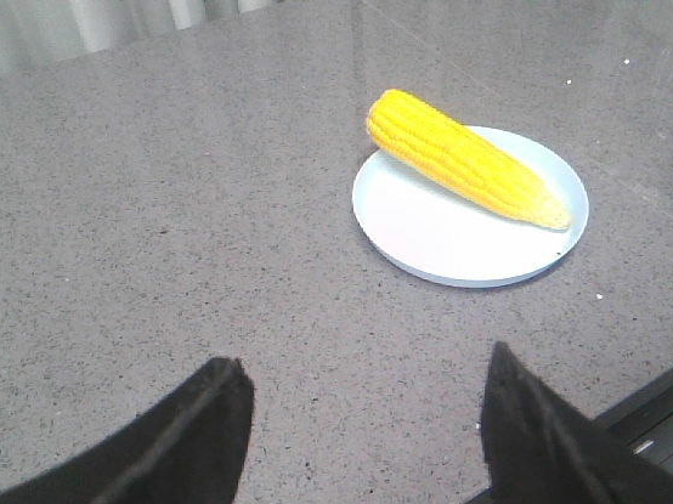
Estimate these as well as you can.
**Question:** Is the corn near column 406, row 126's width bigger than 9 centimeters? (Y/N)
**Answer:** N.

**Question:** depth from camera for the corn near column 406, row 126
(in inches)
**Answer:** Roughly 18.4 inches from the viewpoint.

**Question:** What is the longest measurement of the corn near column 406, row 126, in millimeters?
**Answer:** Roughly 180 millimeters at its longest.

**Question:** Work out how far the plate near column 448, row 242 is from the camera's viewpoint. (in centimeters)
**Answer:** Roughly 45.2 centimeters from the viewpoint.

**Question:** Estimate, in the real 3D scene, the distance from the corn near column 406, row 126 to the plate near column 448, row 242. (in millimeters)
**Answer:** approx 98 millimeters

